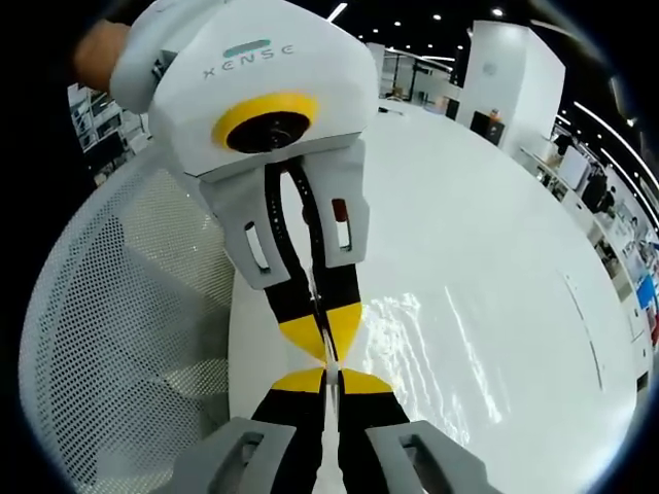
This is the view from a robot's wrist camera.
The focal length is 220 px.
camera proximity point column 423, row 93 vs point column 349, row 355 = point column 349, row 355
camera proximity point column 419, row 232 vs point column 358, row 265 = point column 358, row 265
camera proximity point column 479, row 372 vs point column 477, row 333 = point column 479, row 372
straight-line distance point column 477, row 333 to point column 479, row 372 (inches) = 1.7
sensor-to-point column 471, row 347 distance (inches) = 7.1
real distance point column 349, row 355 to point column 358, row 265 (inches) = 4.0
